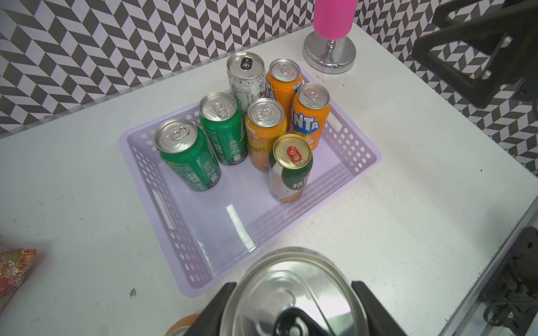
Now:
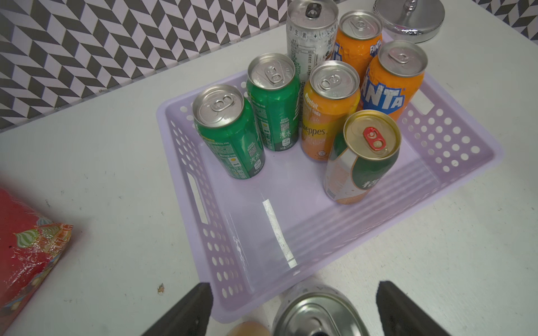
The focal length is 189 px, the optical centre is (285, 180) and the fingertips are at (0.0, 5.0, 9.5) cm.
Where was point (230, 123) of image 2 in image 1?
[187, 148]
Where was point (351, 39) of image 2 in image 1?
[278, 81]
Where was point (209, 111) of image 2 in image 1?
[169, 140]
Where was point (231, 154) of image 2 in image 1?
[190, 172]
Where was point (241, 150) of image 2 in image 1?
[199, 168]
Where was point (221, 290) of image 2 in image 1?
[189, 276]
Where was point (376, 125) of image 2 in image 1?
[295, 145]
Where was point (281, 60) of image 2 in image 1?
[225, 97]
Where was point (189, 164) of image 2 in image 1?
[152, 182]
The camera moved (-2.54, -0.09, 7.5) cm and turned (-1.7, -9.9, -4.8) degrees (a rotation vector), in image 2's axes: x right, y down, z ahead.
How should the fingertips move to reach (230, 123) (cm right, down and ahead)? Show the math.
Same point in image 1: (187, 148)
Lens distortion: small
With the camera's turn undone = (187, 148) rotated by (1.7, 9.9, 4.8) degrees = (228, 138)
Parallax in y = 138 − 123 = 15 px
Pixels from centre = 138 − 180 = -42 px
Depth = (focal length × move down − pixels from centre × move ahead) ÷ parallax = (189 × (-0.09) − (-42) × 7.5) ÷ 15 = (-17.01 − (-315)) ÷ 15 = 297.99 ÷ 15 = 19.9 cm
Right of the camera ≈ -5.8 cm
Down from the camera ≈ -5.7 cm
From the fingertips = (right, down, depth) − fingertips = (-5.8, -5.7, 19.9) − (0.0, 5.0, 9.5) = (-5.8, -10.7, 10.4) cm
Between the fingers? no
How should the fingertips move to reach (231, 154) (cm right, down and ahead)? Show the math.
Same point in image 1: (190, 172)
Lens distortion: small
With the camera's turn undone = (190, 172) rotated by (1.7, 9.9, 4.8) degrees = (229, 161)
Parallax in y = 161 − 154 = 7 px, too small to triangulate
Depth ≈ 22.6 cm
Right of the camera ≈ -6.5 cm
Down from the camera ≈ -2.9 cm
From the fingertips = (right, down, depth) − fingertips = (-6.5, -2.9, 22.6) − (0.0, 5.0, 9.5) = (-6.5, -7.9, 13.1) cm
Between the fingers? no
